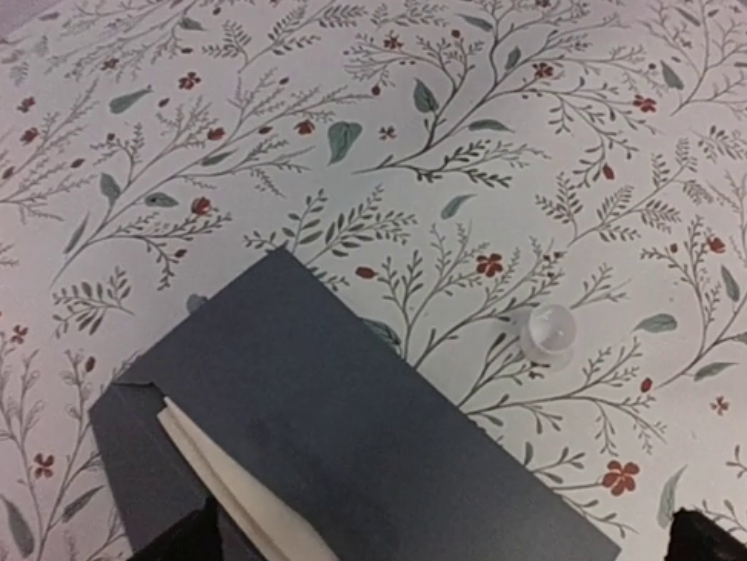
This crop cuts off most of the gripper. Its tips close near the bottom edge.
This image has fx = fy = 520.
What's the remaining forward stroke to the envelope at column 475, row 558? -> I'd say 6.5 centimeters.
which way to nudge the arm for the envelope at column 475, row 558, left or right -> I'm going with right.
